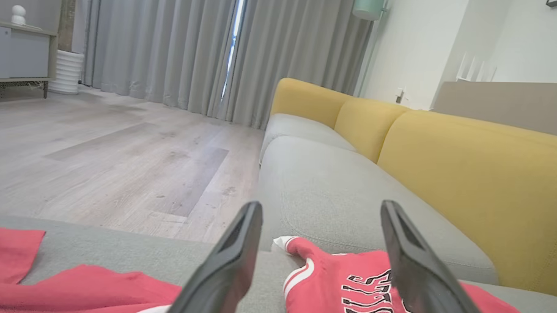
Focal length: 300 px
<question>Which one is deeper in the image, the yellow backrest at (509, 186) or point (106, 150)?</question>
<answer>Point (106, 150).</answer>
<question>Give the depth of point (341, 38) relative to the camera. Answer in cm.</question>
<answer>348.9 centimeters.</answer>
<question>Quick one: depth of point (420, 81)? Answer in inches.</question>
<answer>78.9 inches.</answer>
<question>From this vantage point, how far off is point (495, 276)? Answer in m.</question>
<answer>0.625 meters.</answer>
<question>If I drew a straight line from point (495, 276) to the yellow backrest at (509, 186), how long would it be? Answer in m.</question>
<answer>0.248 meters.</answer>
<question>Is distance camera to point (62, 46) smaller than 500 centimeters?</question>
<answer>Yes.</answer>
